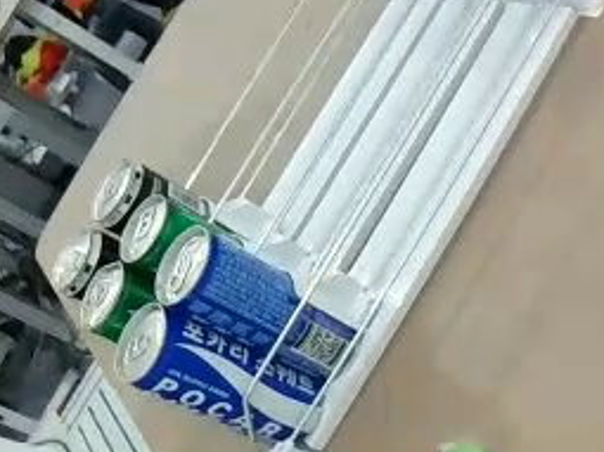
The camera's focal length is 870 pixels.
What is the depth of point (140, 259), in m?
0.57
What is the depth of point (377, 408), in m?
0.54
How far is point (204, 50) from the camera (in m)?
1.02
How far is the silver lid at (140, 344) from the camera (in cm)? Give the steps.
Real span ~ 4.6 cm
Opposite edges: (125, 376), (159, 308)
Span in the image = sqrt((159 - 125)**2 + (376 - 308)**2) = 76 px
Depth = focal length * real span / span in the image = 870 * 4.6 / 76 = 52.7 cm
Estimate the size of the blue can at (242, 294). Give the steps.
Real span ~ 12.9 cm
Opposite edges: (163, 255), (343, 345)
Span in the image = sqrt((343 - 163)**2 + (345 - 255)**2) = 201 px
